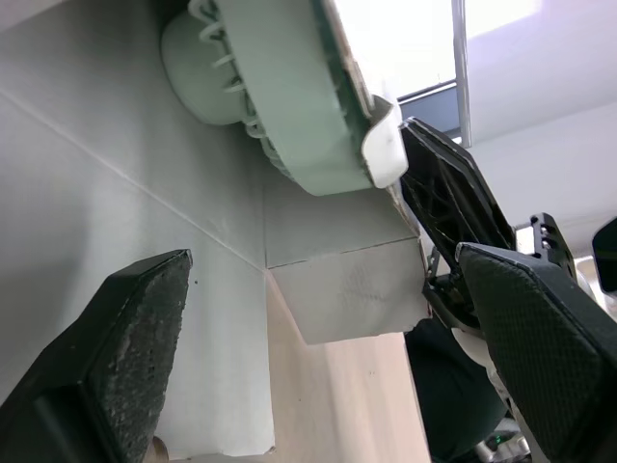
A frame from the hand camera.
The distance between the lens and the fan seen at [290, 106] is 11 cm.
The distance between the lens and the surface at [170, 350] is 9 cm.
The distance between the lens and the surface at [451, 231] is 17 cm.
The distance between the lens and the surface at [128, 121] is 13 cm.
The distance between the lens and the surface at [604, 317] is 6 cm.
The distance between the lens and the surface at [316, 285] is 21 cm.
